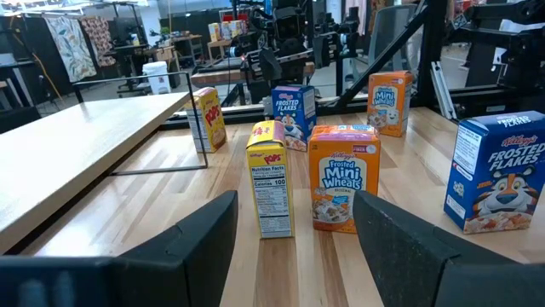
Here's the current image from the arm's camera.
the blue box located at column 294, row 107 forward distance from tips along the tool axis (cm) ... 42.5
fingertips → the yellow cereal box located at column 266, row 148 (cm) ... 17.9
